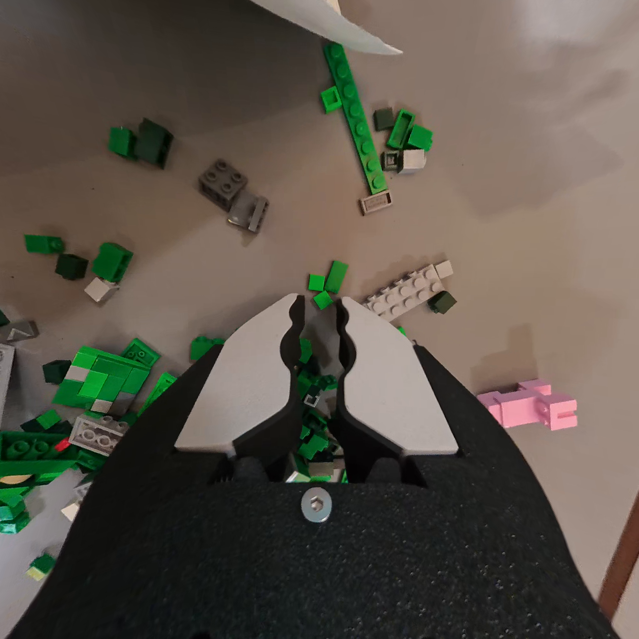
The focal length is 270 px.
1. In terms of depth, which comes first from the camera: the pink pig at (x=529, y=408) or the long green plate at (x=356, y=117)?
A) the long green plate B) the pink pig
A)
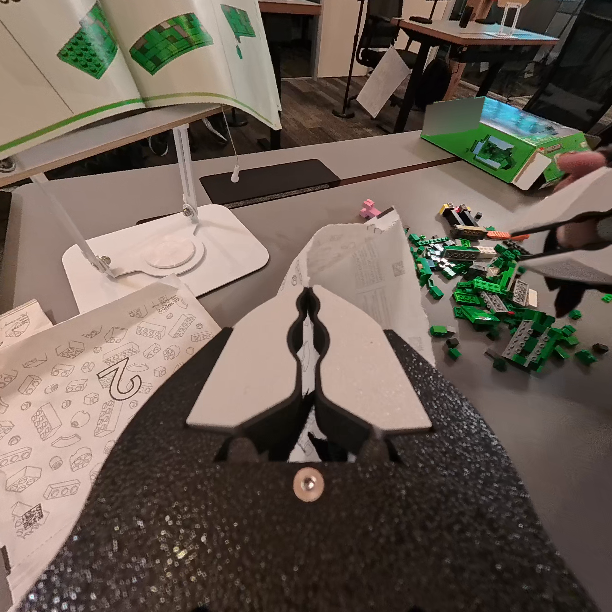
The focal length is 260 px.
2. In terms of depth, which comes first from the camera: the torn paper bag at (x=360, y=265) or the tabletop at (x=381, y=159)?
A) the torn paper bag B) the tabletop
A)
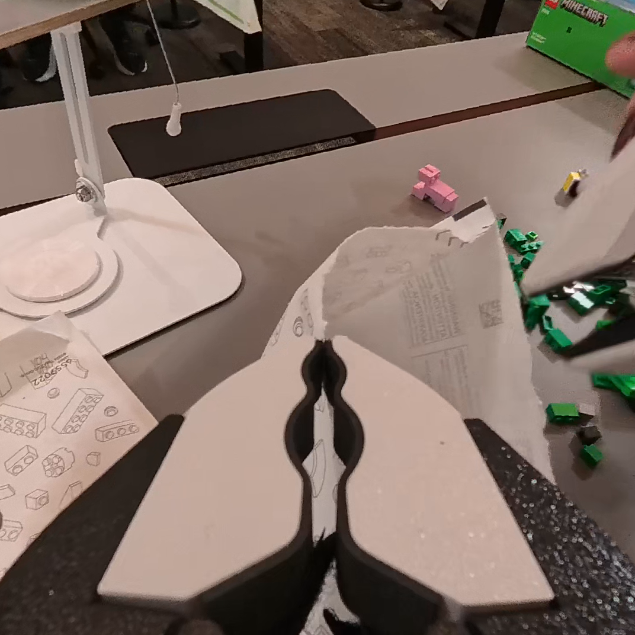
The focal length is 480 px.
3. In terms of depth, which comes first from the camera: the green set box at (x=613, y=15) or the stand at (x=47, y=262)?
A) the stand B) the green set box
A)
